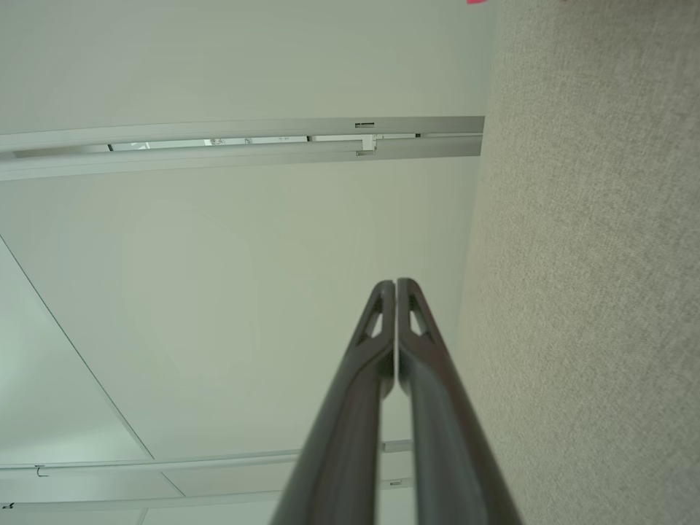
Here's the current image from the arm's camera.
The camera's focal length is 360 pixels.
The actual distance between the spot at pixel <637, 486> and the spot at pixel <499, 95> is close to 0.314m.
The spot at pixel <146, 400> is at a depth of 1.078m.
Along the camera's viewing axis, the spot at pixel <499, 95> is 0.322m out.
